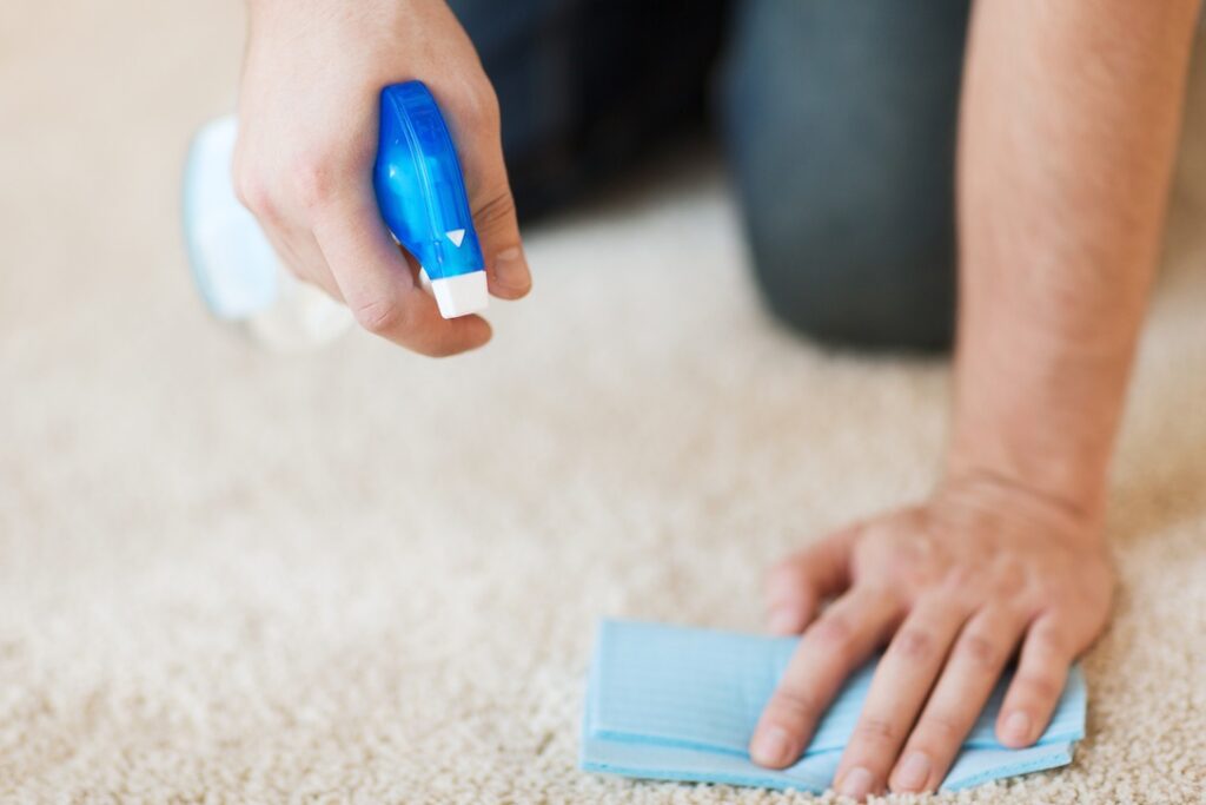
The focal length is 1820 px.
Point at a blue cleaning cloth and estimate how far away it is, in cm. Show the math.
Pixel: (726, 700)
Endpoints: (589, 697), (1073, 747)
Size in the image = √((1073 - 589)² + (747 - 697)²) = 487 px
True size ≈ 18.0 cm
Distance from the camera = focal length × true size / size in the image = 1820 × 18.0 / 487 = 67.3 cm
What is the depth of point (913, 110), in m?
0.949
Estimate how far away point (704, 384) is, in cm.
93.1
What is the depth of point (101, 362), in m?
0.960
